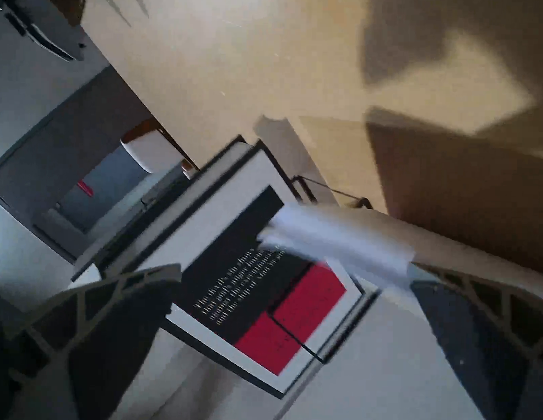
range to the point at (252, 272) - 1.0ft
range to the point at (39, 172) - 11.3ft
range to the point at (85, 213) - 18.0ft
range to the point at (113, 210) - 18.5ft
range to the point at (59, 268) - 12.6ft
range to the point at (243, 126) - 1.3ft
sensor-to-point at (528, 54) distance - 0.4ft
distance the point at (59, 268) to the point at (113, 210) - 6.3ft
